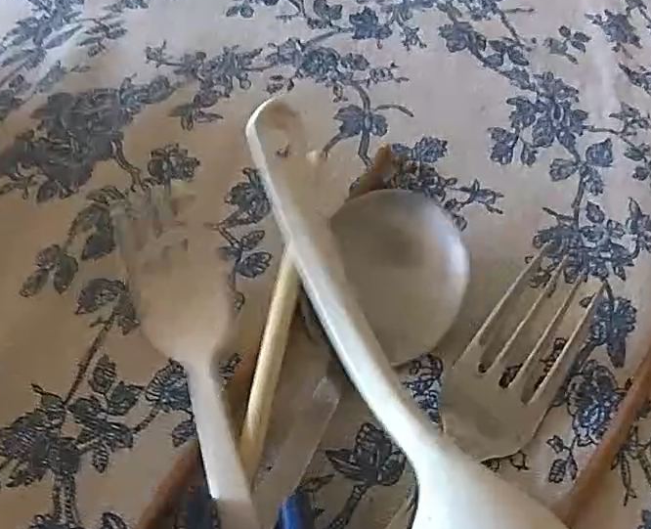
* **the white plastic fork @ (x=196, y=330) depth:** 16 cm.
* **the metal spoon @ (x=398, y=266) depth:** 16 cm.
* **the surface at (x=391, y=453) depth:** 14 cm.
